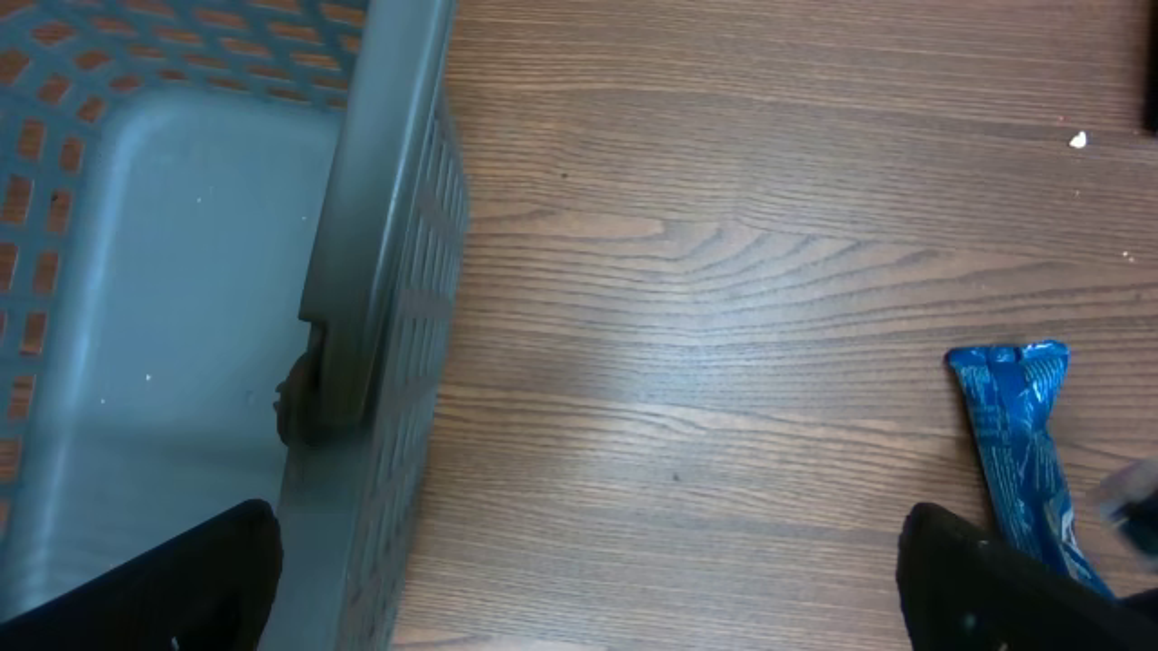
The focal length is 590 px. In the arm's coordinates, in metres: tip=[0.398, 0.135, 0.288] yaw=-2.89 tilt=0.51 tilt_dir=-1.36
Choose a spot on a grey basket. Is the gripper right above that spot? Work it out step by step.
Grey basket: pixel (379, 272)
Where the gripper would land: (572, 400)
Error right in the picture: about -0.051 m
Error up in the picture: about 0.051 m
Picture right, in the arm's axes = (cos(yaw), sin(yaw)) = (cos(-2.89), sin(-2.89)) = (-0.969, -0.249)
Picture up, in the arm's axes = (-sin(yaw), cos(yaw)) = (0.249, -0.969)
Move = error right * picture right + error up * picture up = -0.051 * (-0.969, -0.249) + 0.051 * (0.249, -0.969) = (0.062, -0.037) m
New position = tip + move = (0.398, 0.135) + (0.062, -0.037) = (0.460, 0.098) m
Length of the move = sqrt(0.062^2 + (-0.037)^2) = 0.072 m
Lined up (within 0.02 m)? 0.072 >= 0.02, so no
